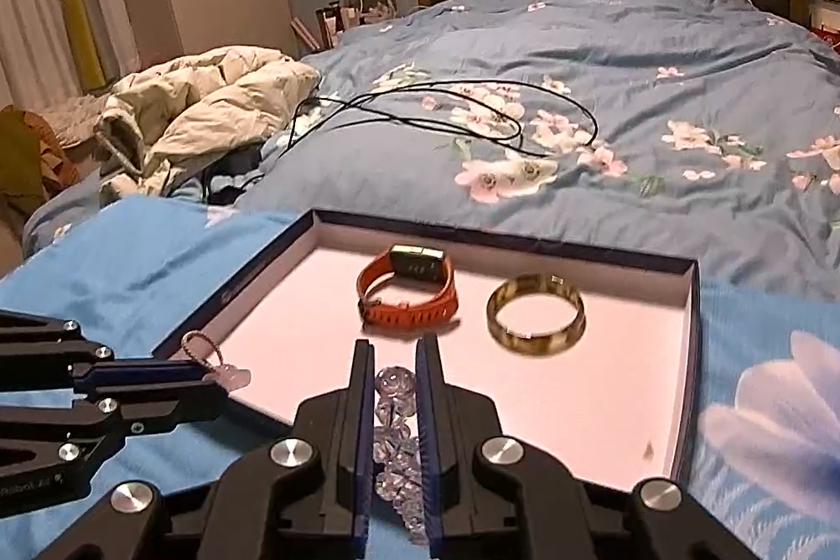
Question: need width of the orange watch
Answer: About 70mm.

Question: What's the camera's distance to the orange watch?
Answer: About 361mm.

